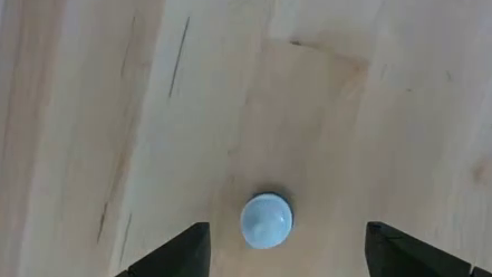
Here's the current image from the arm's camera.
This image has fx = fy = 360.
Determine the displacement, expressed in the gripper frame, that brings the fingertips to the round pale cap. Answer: Roughly 0.009 m to the left, 0.004 m up and 0.006 m forward.
